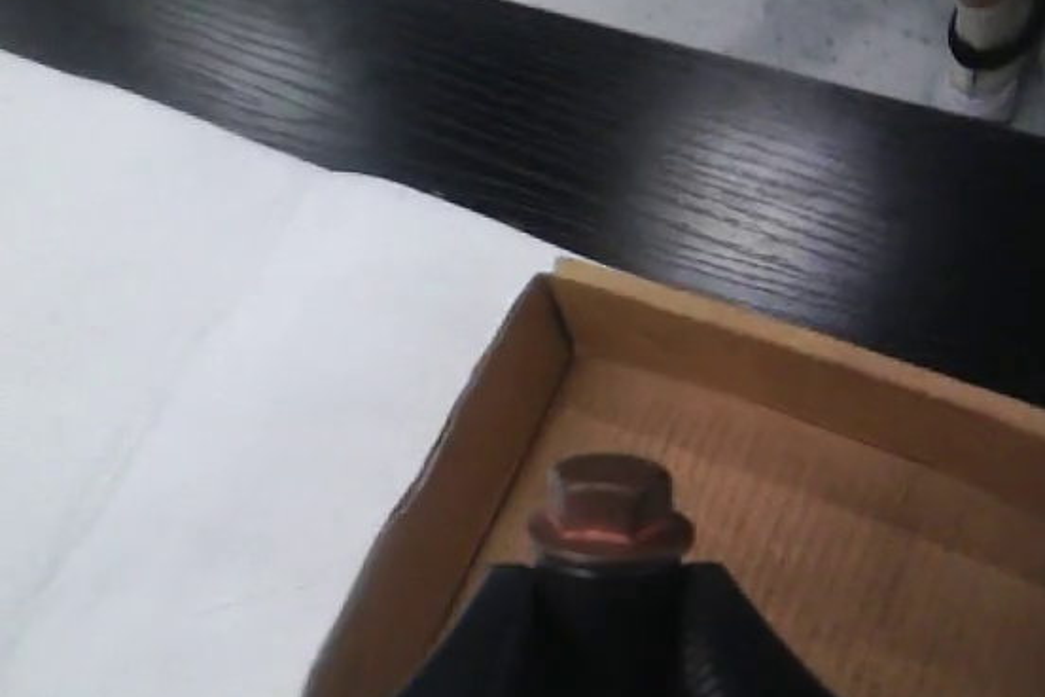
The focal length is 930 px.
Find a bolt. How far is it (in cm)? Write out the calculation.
Pixel: (608, 512)
Edge pixels: (546, 509), (674, 509)
Size in the image = 674 - 546 = 128 px
True size ≈ 1.5 cm
Depth = focal length × true size / size in the image = 930 × 1.5 / 128 = 10.9 cm
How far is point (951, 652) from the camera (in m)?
0.218
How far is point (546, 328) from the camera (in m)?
0.242
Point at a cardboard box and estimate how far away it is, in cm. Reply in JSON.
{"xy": [987, 567], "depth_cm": 22.4}
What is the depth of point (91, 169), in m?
0.321
